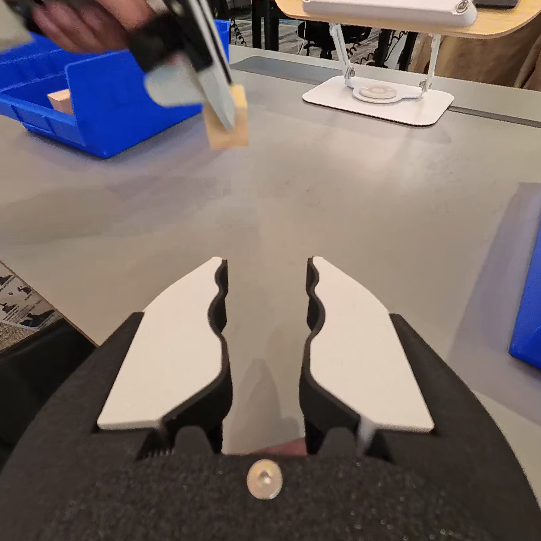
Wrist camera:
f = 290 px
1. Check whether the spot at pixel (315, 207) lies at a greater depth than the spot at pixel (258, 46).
No
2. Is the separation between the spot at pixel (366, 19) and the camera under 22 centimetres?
No
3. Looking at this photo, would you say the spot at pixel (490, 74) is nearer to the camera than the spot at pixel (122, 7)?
No
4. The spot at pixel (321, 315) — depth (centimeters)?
9.1 centimetres
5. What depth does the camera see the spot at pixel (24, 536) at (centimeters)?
4.3 centimetres
